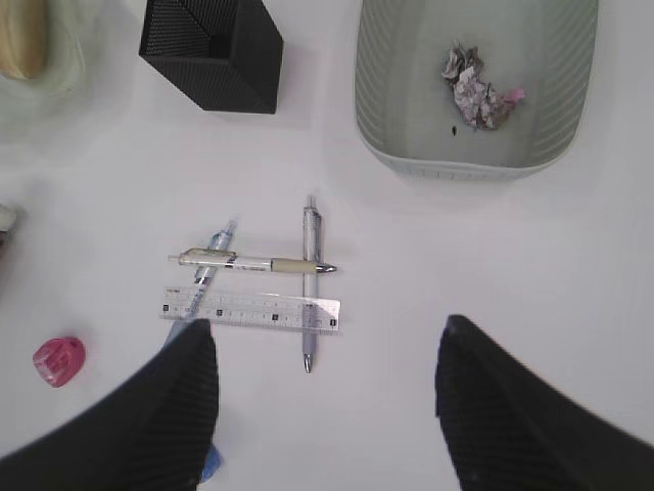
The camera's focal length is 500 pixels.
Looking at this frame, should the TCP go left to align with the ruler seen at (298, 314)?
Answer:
Yes.
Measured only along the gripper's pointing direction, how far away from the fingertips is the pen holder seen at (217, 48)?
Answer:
15.7 inches.
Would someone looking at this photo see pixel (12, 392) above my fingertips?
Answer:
No.
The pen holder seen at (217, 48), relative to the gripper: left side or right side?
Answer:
Left.
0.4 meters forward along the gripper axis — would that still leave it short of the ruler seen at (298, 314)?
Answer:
No.
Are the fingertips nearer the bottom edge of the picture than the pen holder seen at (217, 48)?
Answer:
Yes.
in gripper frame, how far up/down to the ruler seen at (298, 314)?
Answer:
Down: 6.7 inches.
